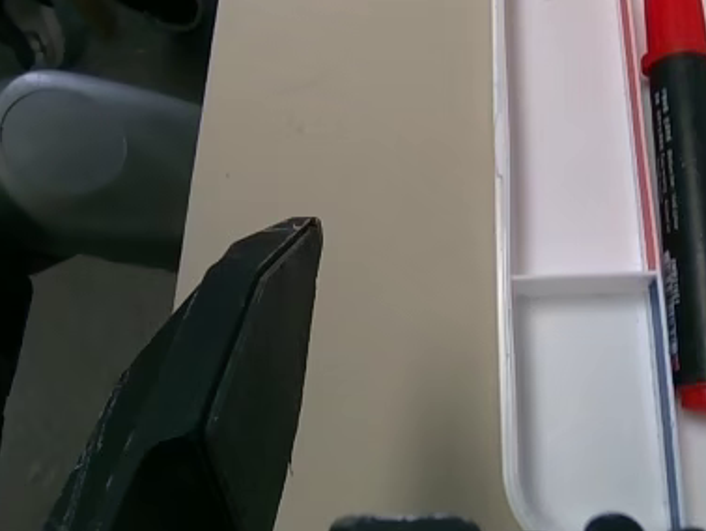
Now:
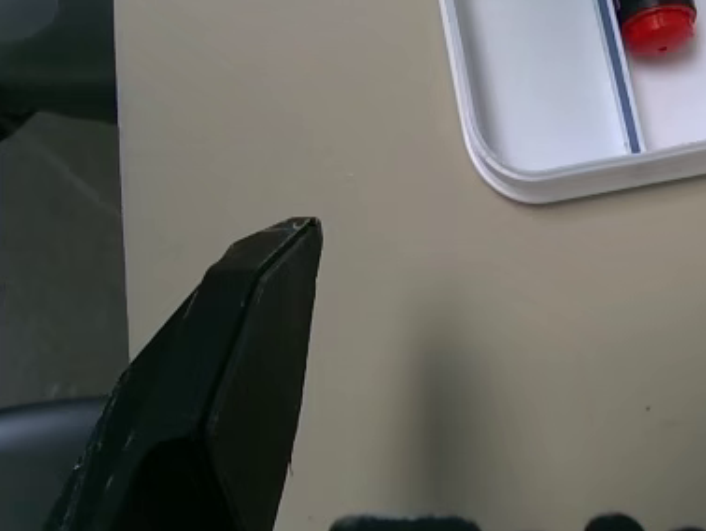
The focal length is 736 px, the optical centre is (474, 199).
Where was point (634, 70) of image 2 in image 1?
[682, 422]
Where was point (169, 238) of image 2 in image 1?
hidden
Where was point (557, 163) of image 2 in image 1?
[594, 510]
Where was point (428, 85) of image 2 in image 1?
[476, 391]
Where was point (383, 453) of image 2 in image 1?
out of view
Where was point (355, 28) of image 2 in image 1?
[413, 317]
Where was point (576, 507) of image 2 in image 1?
out of view
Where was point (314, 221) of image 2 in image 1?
on the gripper
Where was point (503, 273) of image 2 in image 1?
out of view
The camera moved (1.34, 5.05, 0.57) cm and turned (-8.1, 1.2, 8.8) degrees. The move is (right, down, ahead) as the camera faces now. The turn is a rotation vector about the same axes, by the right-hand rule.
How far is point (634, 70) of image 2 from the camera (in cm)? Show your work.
Same point in image 1: (682, 422)
Lens distortion: small
Without the rotation = (682, 422) rotated by (8.1, -1.2, -8.8) degrees = (682, 280)
Shift in y = 280 − 70 = 210 px
Pixels from centre = 280 − 199 = 81 px
Depth = (focal length × move down − pixels from centre × move ahead) / shift = (736 × 5.05 − 81 × 0.57) / 210 = (3716.8 − 46.17) / 210 = 3670.63 / 210 = 17.5 cm
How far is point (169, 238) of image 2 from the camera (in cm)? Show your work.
Same point in image 1: hidden, so can't triangulate
Estimated depth ≈ 18.4 cm
